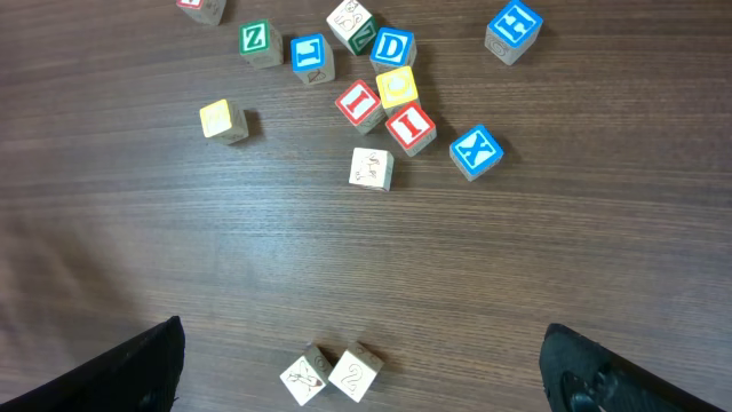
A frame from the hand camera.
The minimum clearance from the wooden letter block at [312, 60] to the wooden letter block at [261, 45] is 2.2 cm.
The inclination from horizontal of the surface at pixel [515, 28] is 0°.
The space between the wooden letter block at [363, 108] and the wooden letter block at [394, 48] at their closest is 1.6 cm.
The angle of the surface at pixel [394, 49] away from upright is 89°.
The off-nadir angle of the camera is 14°.
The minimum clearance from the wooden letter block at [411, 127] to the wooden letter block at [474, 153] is 1.8 cm.
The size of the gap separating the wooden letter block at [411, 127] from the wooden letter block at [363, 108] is 1.4 cm.
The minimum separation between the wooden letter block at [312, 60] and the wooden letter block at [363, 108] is 3.2 cm.
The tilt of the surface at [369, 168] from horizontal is 1°.
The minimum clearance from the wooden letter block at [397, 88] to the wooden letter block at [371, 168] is 3.1 cm.
